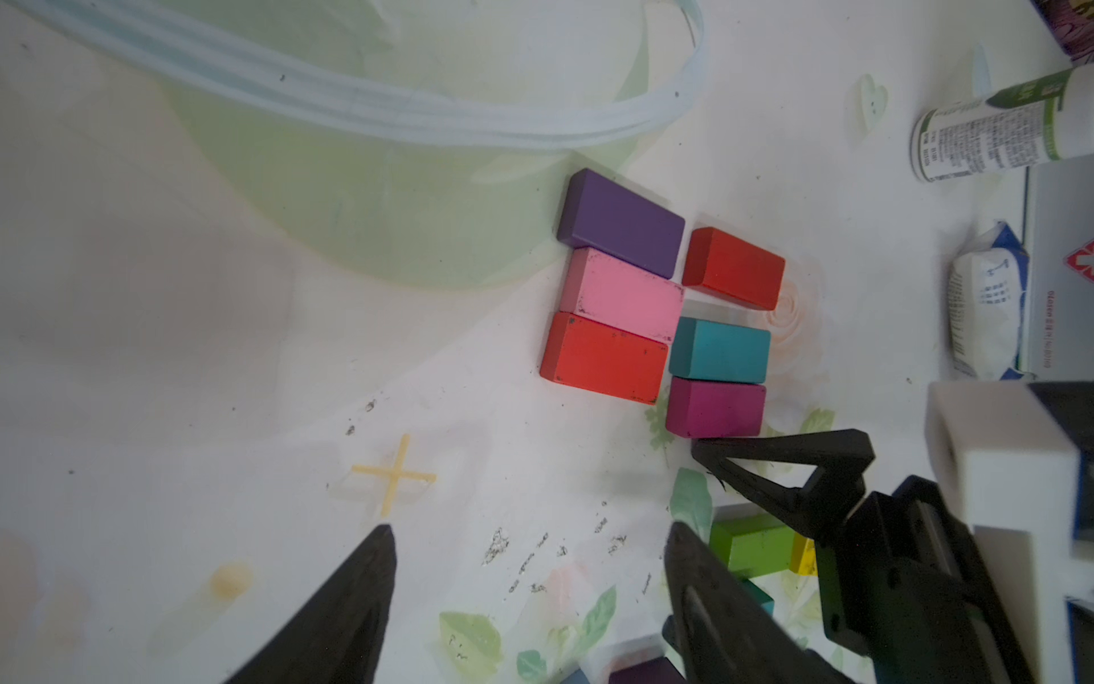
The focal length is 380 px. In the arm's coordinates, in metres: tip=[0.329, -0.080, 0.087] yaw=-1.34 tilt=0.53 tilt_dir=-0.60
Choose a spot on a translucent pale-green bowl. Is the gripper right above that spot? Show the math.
Translucent pale-green bowl: at (413, 118)
Where the gripper would land: (464, 433)
Gap right in the image ≈ -0.016 m
Gap up in the image ≈ 0.120 m
Image right, in the arm's axes = (cos(yaw), sin(yaw)) = (cos(-1.34), sin(-1.34)) = (0.229, -0.973)
Image up, in the arm's axes = (-sin(yaw), cos(yaw)) = (0.973, 0.229)
Move = gap right * image right + gap up * image up = -0.016 * (0.229, -0.973) + 0.120 * (0.973, 0.229) = (0.113, 0.043) m
New position = tip + move = (0.329, -0.080) + (0.113, 0.043) = (0.442, -0.037) m
Length of the move = sqrt(0.113^2 + 0.043^2) = 0.121 m
Lined up (within 0.02 m)? 0.121 >= 0.02, so no
